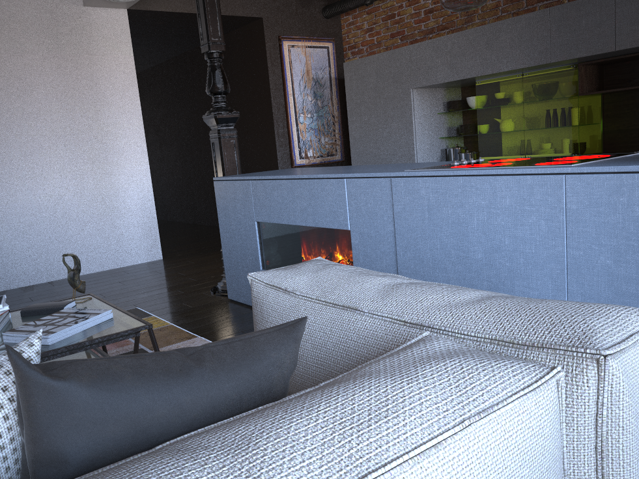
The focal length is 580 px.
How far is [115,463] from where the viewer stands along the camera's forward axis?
694 mm

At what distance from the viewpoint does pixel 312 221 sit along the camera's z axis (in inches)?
118

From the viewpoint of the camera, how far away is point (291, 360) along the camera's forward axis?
929 millimetres

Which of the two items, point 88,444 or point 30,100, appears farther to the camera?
point 30,100

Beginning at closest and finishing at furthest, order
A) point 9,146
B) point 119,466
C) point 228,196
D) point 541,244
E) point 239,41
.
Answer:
point 119,466, point 541,244, point 228,196, point 9,146, point 239,41

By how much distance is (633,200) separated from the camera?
5.56ft

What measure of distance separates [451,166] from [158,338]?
186cm

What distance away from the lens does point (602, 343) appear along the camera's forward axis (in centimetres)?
86

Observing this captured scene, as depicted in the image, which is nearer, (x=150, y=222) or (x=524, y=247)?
(x=524, y=247)

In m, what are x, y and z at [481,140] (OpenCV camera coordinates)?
(1.47, -0.90, 5.24)

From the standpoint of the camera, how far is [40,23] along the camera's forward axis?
504 cm

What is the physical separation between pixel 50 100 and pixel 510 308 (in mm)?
5102

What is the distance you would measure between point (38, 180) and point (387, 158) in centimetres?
324

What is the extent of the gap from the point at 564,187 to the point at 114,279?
13.5 feet

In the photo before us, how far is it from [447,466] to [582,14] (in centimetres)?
415

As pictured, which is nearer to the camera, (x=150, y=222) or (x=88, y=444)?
(x=88, y=444)

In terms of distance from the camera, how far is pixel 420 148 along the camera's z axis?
216 inches

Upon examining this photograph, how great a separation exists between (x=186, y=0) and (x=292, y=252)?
12.4 ft

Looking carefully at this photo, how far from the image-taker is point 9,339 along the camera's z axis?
2016 mm

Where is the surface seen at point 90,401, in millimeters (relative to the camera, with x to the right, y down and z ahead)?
(-279, 198, 700)

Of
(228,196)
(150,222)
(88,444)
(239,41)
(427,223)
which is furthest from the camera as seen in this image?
(239,41)

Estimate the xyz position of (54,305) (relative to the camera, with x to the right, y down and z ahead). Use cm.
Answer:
(-110, 27, 239)

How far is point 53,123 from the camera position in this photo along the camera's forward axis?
516 centimetres
